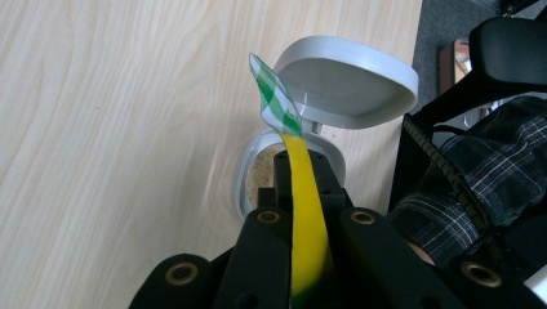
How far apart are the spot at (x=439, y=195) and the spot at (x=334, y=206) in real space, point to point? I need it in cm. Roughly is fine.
30
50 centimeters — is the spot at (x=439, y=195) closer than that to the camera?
yes
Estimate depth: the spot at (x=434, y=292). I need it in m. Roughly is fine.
0.05
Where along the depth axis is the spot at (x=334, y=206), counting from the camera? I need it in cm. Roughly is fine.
8
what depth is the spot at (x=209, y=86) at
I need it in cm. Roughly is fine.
29
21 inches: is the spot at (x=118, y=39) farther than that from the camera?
no
